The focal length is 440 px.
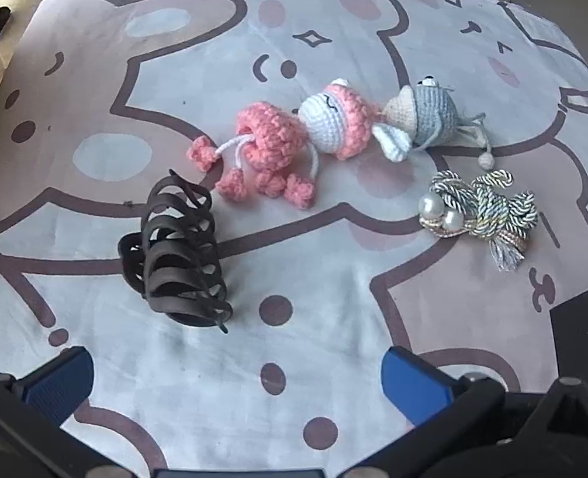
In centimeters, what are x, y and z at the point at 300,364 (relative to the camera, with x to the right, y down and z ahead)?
(0.5, 7.5, 25.5)

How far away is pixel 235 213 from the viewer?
0.959 ft

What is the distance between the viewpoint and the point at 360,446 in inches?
9.38

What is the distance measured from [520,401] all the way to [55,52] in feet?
1.454

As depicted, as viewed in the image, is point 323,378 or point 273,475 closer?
point 273,475

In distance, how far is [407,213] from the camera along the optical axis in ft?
1.018

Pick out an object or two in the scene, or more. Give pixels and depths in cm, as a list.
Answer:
- pink crochet toy (267, 150): 26.9 cm
- hair clip (176, 250): 21.6 cm
- bed cover (355, 325): 27.0 cm

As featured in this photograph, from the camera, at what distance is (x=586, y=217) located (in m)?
0.344

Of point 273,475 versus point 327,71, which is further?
point 327,71

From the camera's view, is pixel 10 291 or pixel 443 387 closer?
pixel 443 387

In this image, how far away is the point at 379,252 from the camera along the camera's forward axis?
0.962 ft

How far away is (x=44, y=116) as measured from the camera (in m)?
0.314

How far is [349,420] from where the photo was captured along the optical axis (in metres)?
0.245

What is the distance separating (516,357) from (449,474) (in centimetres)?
26.0

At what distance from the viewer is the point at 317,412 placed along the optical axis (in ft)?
0.802

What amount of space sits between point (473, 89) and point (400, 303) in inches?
9.62

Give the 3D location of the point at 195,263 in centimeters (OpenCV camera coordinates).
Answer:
(-5.2, 1.3, 22.7)

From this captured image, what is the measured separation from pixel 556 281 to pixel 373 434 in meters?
0.197
